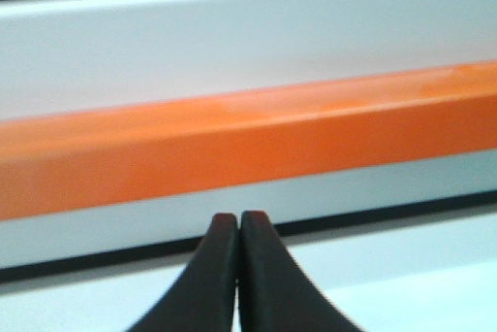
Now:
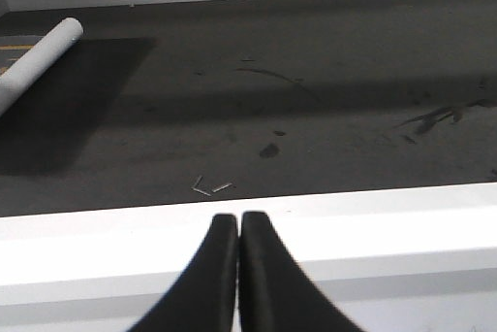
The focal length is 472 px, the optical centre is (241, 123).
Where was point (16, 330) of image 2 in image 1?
out of view
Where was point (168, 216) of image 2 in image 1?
[10, 321]
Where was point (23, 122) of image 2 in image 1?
out of view
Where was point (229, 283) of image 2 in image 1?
on the gripper
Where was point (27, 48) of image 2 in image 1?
out of view
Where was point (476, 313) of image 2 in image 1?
out of view
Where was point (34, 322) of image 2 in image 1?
out of view
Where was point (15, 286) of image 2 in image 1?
out of view
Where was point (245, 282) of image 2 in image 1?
on the gripper
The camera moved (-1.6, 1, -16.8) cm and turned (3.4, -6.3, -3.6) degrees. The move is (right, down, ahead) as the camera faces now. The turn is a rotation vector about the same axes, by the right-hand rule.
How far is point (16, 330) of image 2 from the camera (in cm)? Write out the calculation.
Match in image 1: out of view, so can't triangulate
Estimated depth ≈ 33.7 cm
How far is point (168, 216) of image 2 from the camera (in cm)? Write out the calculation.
Match in image 1: (10, 321)
Lens distortion: small
Corrected for the turn = (10, 321) rotated by (-3.4, 6.3, 3.6) degrees = (54, 331)
Shift in y = 331 - 216 = 115 px
Pixels from centre = 331 - 123 = 208 px
Depth = (focal length · move down - pixels from centre · move ahead) / shift = (472 · 1 - 208 · (-16.8)) / 115 = (472 - (-3494.4)) / 115 = 3966.4 / 115 = 34.5 cm
